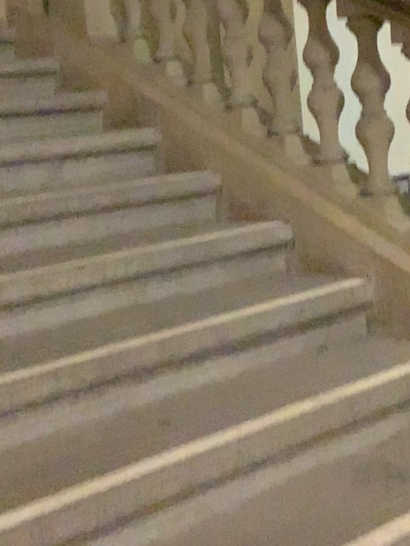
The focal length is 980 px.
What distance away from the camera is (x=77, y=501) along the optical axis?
188 cm

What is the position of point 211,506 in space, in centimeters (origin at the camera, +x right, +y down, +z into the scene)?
(1, 48, 210)

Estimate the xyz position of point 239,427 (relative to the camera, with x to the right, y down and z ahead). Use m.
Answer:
(0.07, 0.33, 2.16)

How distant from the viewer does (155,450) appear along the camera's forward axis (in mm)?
2097

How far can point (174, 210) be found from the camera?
10.1 feet

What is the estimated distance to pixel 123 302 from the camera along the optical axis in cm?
257

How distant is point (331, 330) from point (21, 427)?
3.24 feet

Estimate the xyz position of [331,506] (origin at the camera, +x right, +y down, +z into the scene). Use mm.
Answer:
(257, 470, 2076)

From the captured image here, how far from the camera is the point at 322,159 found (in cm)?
314

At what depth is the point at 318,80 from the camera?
10.1 ft

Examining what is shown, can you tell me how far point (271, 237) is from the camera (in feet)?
9.74

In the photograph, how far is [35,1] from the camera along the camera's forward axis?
4.05 meters

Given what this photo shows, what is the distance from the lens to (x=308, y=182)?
3.05m
